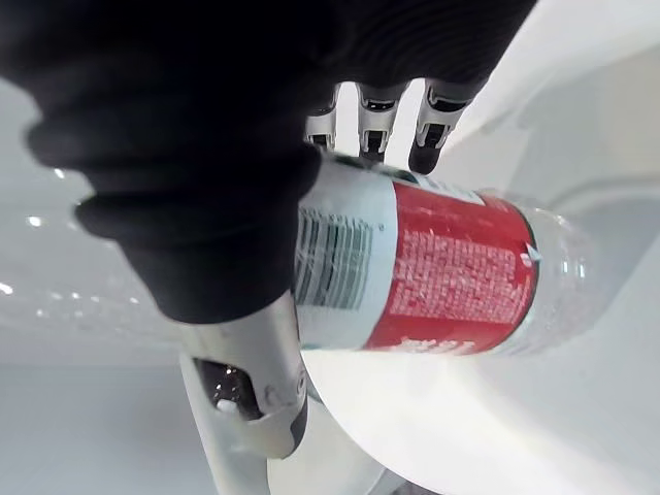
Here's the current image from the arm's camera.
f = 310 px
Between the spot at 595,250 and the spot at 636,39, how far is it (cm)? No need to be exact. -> about 7 cm
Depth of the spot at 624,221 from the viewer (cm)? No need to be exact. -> about 10 cm
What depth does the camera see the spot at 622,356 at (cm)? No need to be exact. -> about 9 cm
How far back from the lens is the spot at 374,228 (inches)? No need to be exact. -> about 3 in
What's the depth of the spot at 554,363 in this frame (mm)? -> about 111 mm
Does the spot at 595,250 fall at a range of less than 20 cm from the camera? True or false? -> true
